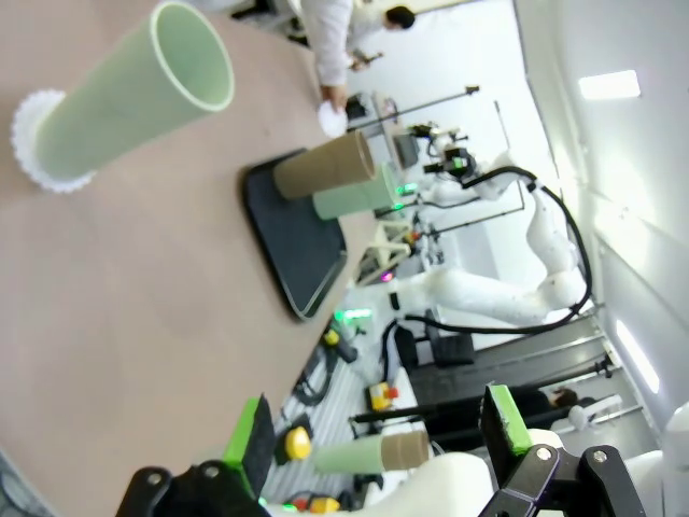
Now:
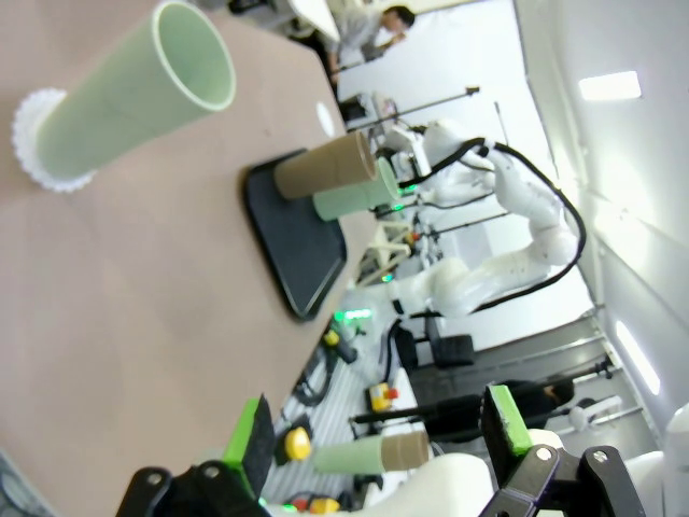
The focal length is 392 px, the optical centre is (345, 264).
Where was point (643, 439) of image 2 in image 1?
[643, 439]
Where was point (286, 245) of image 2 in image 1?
[286, 244]
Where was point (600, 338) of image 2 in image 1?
[600, 337]
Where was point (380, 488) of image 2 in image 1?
[380, 487]
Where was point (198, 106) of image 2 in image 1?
[197, 106]
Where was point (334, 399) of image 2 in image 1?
[334, 398]
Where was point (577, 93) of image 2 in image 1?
[577, 92]
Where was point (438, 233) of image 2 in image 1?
[438, 232]
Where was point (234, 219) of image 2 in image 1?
[233, 219]
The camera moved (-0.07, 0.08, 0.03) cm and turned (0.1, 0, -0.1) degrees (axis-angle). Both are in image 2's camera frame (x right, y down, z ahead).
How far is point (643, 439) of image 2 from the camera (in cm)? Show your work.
Match in image 1: (643, 439)
Lens distortion: too large to triangulate
Depth ≈ 256.1 cm
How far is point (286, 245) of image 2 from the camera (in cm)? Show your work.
Match in image 1: (286, 244)
Lens distortion: small
With the camera's turn undone = (286, 244) rotated by (-0.1, 0, 0.1) degrees = (286, 245)
Shift in x = 286 - 286 = 0 px, too small to triangulate
Depth ≈ 63.3 cm
